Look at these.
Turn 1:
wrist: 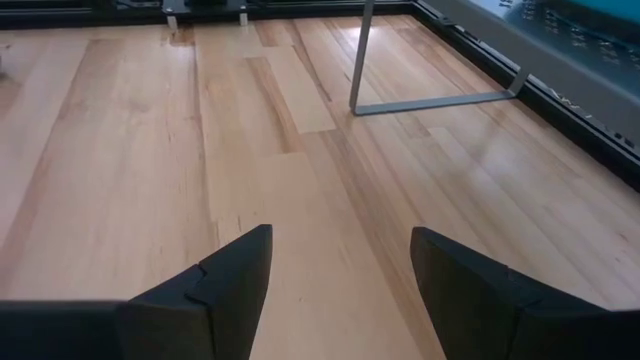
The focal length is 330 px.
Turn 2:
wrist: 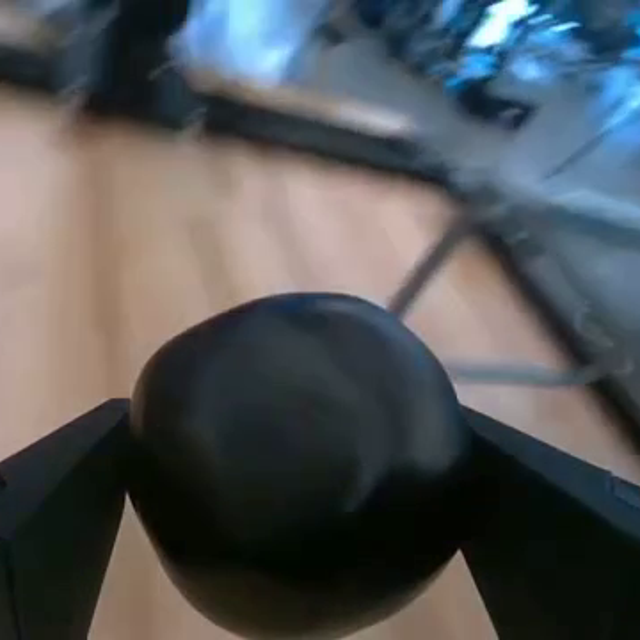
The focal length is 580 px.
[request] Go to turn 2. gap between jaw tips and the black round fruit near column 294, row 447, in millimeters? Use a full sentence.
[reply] The distance from the fingertips to the black round fruit near column 294, row 447 is 31 mm.
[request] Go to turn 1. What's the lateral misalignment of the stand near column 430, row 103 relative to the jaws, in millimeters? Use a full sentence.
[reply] The lateral move that lines the hand up with the stand near column 430, row 103 is 124 mm right.
